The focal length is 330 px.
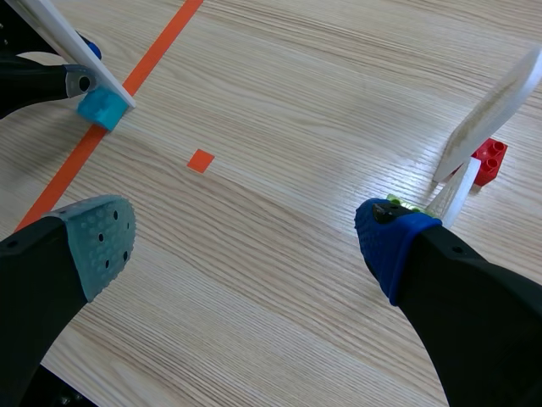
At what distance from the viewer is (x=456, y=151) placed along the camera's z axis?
25.1cm

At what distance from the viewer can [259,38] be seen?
0.35 meters

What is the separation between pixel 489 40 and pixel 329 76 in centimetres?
16.3

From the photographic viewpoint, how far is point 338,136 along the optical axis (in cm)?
30.8

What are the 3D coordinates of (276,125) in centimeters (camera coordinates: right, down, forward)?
(0.0, -7.4, 31.8)

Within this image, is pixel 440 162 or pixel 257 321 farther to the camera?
pixel 440 162

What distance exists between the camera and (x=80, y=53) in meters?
0.27

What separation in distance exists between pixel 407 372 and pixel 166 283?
0.659ft

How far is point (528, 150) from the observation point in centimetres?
28.4

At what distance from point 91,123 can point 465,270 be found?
367 millimetres

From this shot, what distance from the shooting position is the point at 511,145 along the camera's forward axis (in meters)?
0.29

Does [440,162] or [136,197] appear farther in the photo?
[136,197]

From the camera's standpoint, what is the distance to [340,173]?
0.971 feet

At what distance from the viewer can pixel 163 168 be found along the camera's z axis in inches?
12.41

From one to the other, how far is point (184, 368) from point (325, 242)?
0.490 ft

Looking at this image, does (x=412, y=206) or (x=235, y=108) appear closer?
(x=412, y=206)

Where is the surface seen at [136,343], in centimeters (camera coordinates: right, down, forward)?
(-11.3, 11.5, 26.5)

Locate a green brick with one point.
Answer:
(393, 197)
